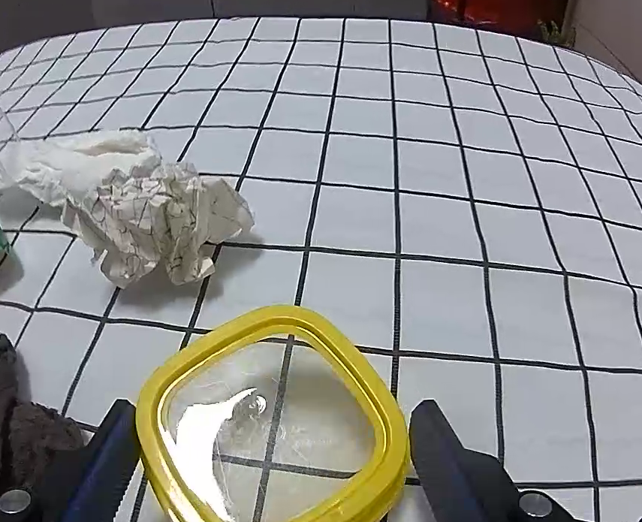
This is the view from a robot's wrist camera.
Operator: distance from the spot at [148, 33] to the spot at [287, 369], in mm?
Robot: Straight line: 387 mm.
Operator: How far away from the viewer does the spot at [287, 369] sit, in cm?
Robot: About 13.1 cm.
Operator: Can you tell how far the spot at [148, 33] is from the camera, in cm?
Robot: It's 38.2 cm away.
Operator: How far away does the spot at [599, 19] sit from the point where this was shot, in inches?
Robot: I'd say 21.4 in.
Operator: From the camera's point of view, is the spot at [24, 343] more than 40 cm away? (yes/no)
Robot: No.
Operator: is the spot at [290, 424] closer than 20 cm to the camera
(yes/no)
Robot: Yes.
